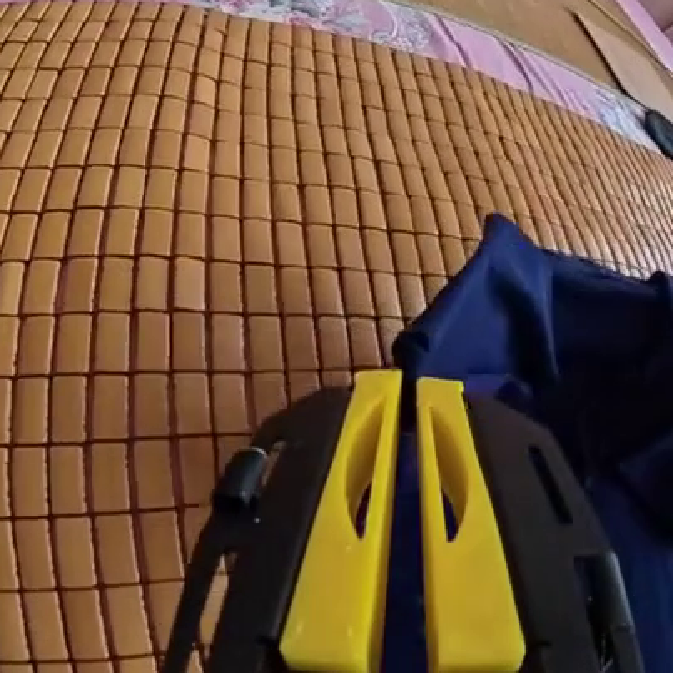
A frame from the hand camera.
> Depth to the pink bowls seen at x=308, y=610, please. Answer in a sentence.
No pink bowls in view, so I can't say.
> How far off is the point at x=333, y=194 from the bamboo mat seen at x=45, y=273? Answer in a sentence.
The estimated distance from the point at x=333, y=194 to the bamboo mat seen at x=45, y=273 is 10.4 inches.
